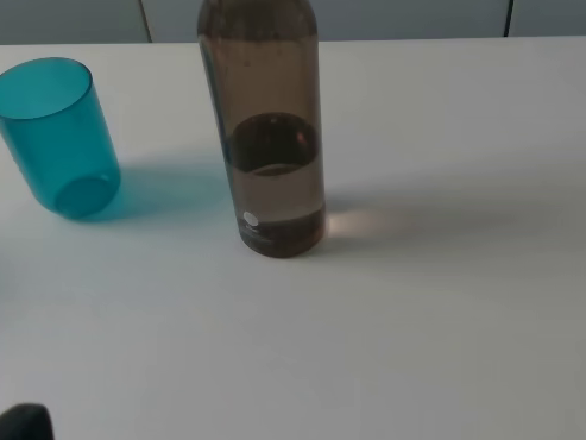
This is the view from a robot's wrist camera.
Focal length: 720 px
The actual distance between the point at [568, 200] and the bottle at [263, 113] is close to 23.7cm.
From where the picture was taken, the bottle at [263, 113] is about 38.2cm away.
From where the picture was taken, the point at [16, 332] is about 44.9cm away.
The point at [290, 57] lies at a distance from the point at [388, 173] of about 18.2cm.
